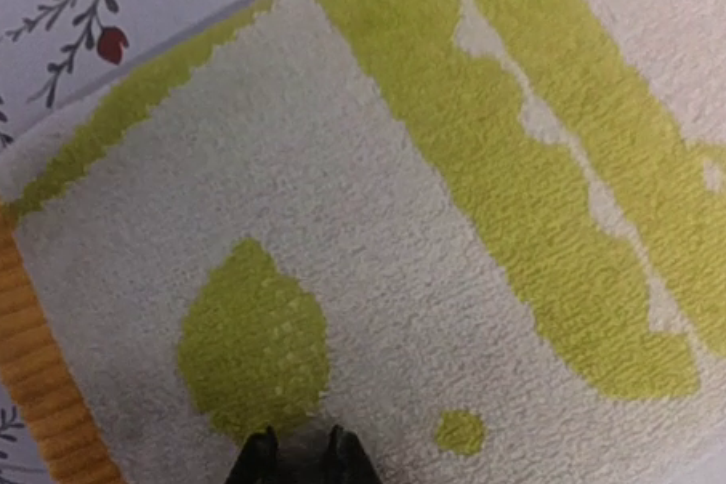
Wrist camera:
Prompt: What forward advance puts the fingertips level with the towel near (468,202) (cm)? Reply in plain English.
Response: To be level with the towel, the gripper must still advance 2.4 centimeters.

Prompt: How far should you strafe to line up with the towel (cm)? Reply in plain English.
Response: The left/right gap between the gripper fingers and the towel measures 3.1 centimeters right.

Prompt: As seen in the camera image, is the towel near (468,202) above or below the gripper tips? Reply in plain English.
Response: The towel near (468,202) appears above the gripper tips in the camera image.

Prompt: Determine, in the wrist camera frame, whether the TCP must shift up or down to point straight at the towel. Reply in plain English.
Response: In image space, the end effector points at the towel after moving up.

